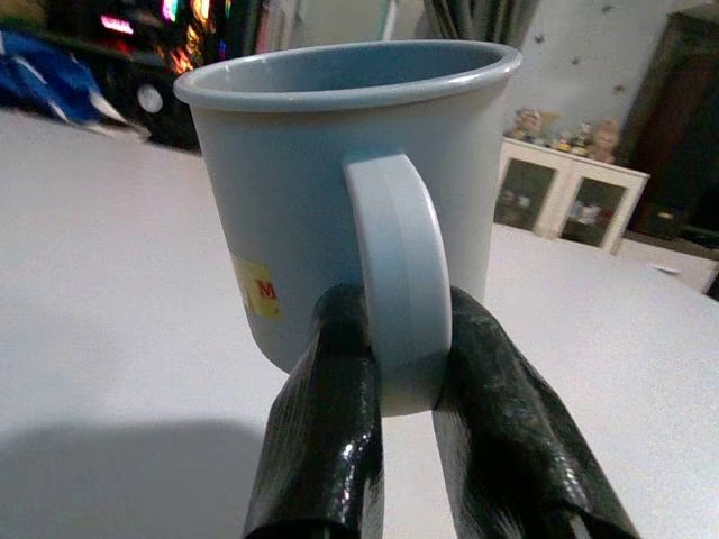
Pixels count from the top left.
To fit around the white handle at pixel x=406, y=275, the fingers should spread 1.2 cm.
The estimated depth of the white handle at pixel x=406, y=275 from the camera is 6.6 cm.
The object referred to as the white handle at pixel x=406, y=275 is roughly 4.4 cm long.
